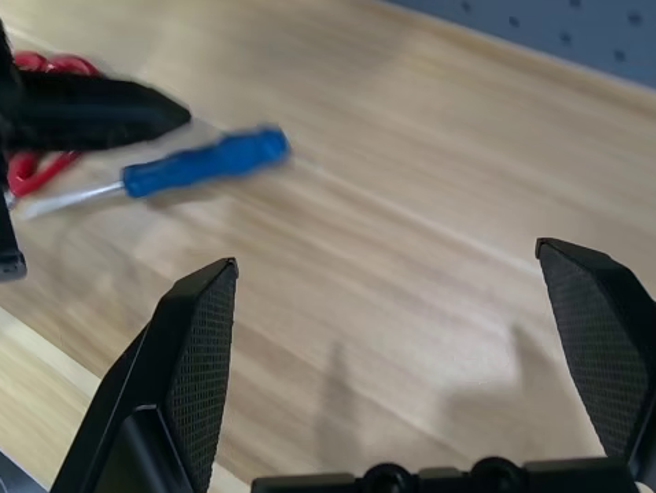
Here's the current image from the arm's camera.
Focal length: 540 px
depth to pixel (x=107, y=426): 7.9 cm
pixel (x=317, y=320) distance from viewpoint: 25.1 cm
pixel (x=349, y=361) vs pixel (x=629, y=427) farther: Pixel (x=349, y=361)
